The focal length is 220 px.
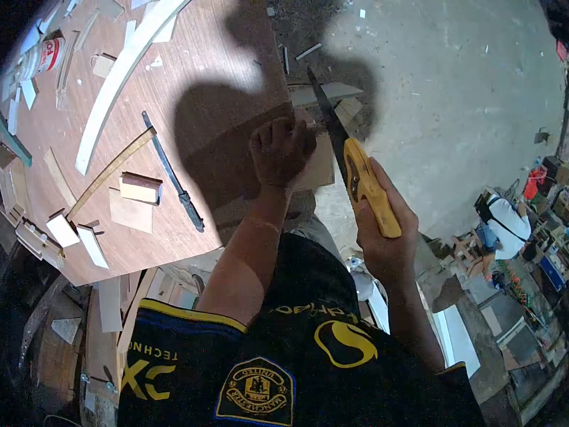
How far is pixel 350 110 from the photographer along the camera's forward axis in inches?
41.92

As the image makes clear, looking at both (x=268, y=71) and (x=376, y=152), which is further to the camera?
(x=376, y=152)

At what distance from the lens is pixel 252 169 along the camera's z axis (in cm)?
40.8

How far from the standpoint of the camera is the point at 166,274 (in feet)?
5.43

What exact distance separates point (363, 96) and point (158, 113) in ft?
3.55

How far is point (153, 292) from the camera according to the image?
164.5cm

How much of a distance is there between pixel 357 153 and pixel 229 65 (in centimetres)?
26.1

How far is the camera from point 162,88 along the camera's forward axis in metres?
0.31

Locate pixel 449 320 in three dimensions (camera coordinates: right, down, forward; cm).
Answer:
(191.2, 127.1, 179.7)

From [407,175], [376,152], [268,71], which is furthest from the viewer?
[407,175]

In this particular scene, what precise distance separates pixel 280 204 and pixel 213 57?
0.966 feet

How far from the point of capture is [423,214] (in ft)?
5.51

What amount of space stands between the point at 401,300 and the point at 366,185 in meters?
0.15

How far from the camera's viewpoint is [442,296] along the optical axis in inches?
53.06

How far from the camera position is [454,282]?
147.3 centimetres

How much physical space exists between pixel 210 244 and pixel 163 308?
0.37m

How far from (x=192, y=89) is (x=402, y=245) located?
413 millimetres

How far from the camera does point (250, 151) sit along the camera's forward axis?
38.9 centimetres

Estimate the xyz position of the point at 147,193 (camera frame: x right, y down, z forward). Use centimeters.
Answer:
(-30.6, -4.6, 41.8)

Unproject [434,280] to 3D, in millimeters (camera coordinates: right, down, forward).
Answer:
(1169, 527, 1368)

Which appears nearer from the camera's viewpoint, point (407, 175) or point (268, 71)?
point (268, 71)

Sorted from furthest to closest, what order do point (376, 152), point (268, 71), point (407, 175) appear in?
point (407, 175) → point (376, 152) → point (268, 71)
